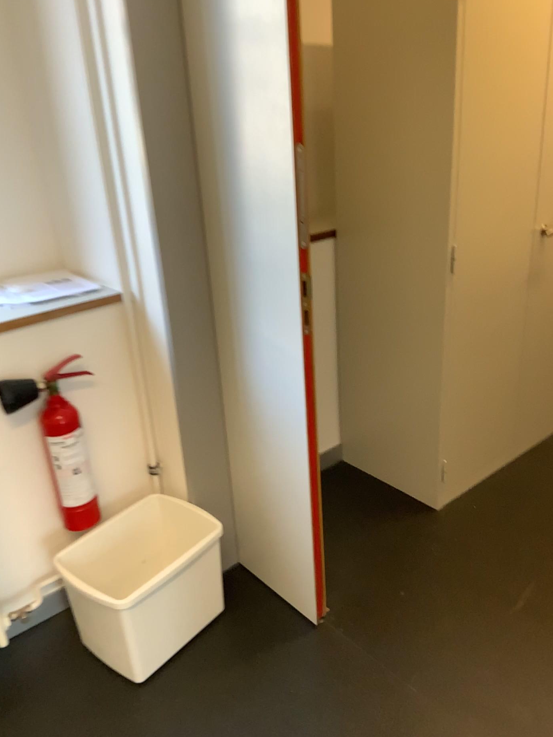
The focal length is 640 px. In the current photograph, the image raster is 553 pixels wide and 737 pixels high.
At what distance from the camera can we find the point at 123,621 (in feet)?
5.54

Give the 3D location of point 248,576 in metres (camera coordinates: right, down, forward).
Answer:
(-0.09, 0.69, 2.13)

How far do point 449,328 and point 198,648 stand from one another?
4.25 ft

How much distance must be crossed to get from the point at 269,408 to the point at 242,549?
2.09ft

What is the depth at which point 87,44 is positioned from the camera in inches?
65.8

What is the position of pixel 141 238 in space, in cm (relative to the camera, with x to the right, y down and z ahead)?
(-38, -36, 177)

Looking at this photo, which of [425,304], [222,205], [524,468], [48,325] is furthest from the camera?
[524,468]

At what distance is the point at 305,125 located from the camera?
8.14 feet

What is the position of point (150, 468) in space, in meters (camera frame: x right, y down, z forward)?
(-0.43, 0.34, 2.16)

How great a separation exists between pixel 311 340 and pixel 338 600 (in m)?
0.99

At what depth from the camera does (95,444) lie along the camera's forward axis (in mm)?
1999

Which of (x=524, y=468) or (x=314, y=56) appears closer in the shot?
(x=314, y=56)

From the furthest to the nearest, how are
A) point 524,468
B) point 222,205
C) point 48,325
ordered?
point 524,468 → point 48,325 → point 222,205

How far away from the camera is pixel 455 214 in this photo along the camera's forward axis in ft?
6.65

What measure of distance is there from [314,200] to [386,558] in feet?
4.64

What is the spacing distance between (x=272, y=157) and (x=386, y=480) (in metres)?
1.51

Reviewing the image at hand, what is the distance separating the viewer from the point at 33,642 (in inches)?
76.0

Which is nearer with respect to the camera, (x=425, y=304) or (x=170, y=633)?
(x=170, y=633)

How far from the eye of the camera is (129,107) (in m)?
1.59

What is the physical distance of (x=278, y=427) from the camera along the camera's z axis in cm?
176

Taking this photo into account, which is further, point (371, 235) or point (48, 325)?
point (371, 235)

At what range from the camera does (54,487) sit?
6.35ft

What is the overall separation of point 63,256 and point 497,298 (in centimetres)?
155
